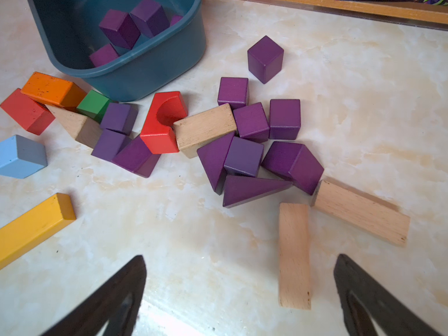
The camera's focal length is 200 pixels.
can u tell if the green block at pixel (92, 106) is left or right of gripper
Left.
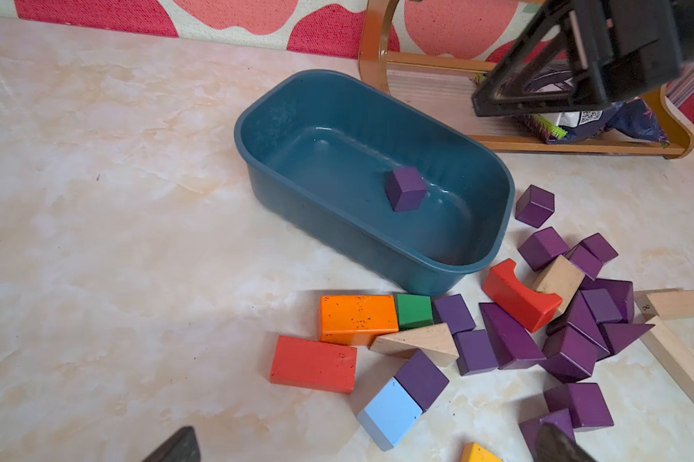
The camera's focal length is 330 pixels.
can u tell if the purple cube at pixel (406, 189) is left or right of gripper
Right.
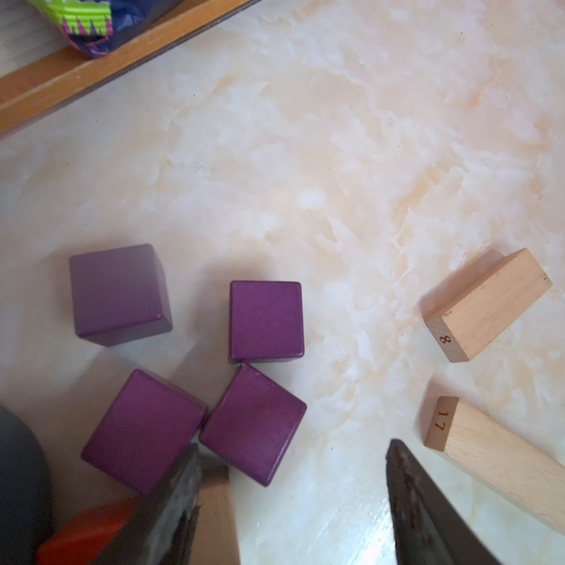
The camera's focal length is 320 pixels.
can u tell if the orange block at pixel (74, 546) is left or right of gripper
Left.
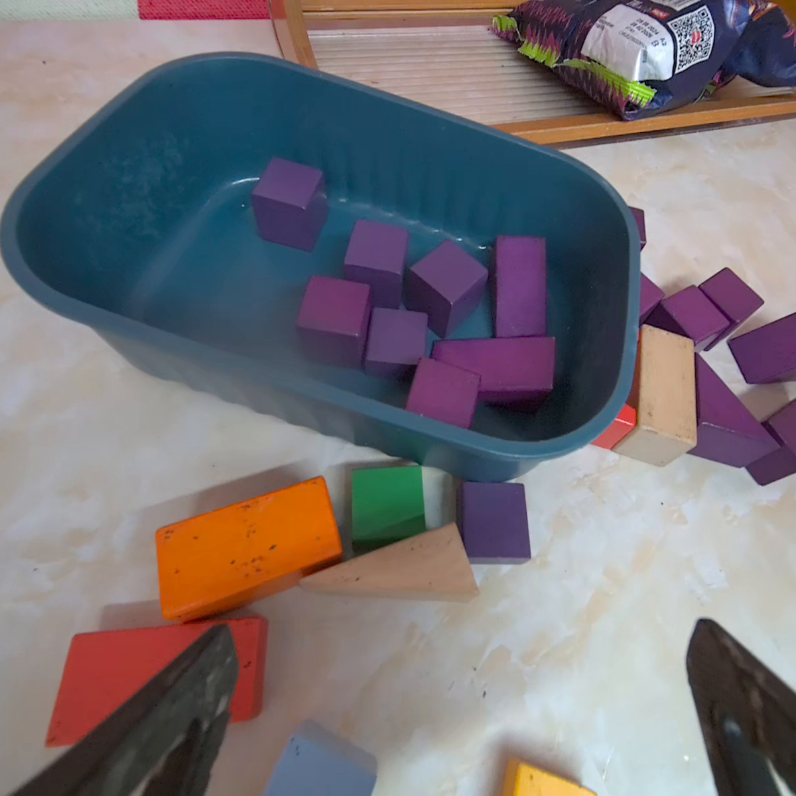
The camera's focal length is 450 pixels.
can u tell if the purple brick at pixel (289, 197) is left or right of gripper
Left.
